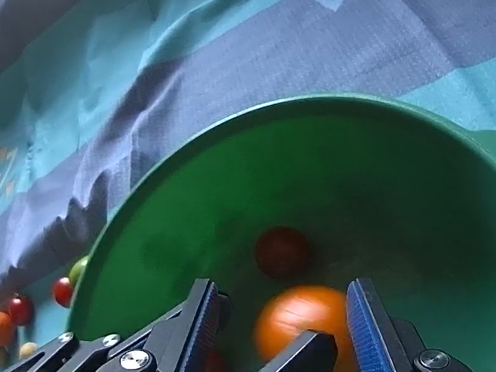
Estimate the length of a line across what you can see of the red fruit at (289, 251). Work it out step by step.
Real size ≈ 2.9 cm
Edges: (256, 261), (311, 245)
Size in pixels = √((311 - 256)² + (261 - 245)²) = 57 px
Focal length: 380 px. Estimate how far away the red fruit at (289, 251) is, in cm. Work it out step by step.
Distance = focal length · real size / size in pixels = 380 · 2.9 / 57 = 19.3 cm
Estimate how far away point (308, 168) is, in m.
0.178
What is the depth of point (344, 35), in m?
0.268
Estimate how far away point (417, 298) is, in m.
0.161
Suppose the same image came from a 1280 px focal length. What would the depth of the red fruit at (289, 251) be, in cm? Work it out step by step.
Distance = focal length · real size / size in pixels = 1280 · 2.9 / 57 = 65.1 cm
